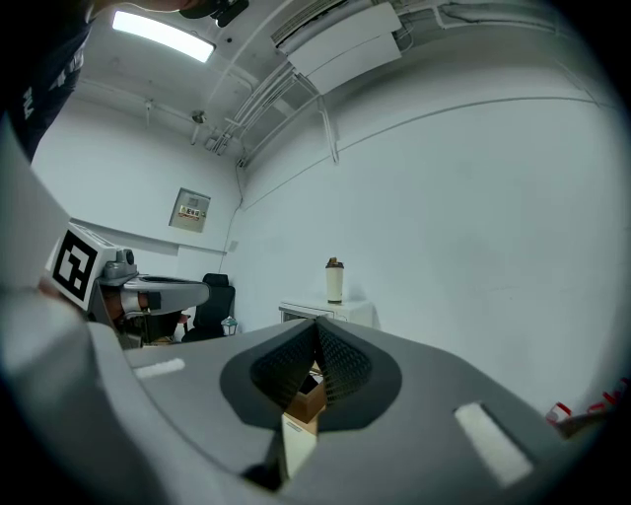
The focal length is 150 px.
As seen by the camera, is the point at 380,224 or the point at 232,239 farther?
the point at 232,239

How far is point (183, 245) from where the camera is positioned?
160.9cm

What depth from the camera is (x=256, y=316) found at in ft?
4.63

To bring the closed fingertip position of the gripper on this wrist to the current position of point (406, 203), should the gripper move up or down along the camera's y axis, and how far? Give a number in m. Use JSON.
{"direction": "up", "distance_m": 0.293}

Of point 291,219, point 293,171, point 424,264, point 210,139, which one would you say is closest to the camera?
point 424,264

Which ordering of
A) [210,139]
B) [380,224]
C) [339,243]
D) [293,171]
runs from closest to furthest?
[380,224] → [339,243] → [293,171] → [210,139]

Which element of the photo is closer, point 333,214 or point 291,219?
point 333,214

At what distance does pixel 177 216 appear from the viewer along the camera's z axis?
1.56m

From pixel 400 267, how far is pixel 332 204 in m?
0.62

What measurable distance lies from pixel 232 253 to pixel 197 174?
1.35 meters

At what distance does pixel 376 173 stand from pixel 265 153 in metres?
1.93

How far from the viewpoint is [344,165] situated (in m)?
1.04

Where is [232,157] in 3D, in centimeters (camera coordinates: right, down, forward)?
(-145.1, -158.2, 217.8)

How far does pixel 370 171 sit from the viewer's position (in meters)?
0.90

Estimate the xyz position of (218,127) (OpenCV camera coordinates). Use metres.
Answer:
(-1.415, -1.756, 1.596)

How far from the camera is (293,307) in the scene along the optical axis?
0.69m

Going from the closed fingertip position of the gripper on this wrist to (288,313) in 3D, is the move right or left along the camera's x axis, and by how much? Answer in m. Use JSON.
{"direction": "left", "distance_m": 0.131}

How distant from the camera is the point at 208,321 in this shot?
1.53m

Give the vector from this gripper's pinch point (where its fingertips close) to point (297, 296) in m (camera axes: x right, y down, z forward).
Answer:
(-0.130, 0.319, 0.994)

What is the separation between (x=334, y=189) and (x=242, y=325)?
5.960ft

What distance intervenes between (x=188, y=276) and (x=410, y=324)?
7.776 ft

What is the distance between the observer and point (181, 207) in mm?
1605

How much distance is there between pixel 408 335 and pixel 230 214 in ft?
8.36

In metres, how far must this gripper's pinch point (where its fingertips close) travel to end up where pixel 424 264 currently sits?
0.74

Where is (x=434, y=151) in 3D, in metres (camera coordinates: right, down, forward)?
(0.692, -0.560, 0.638)

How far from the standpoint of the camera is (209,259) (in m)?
1.86
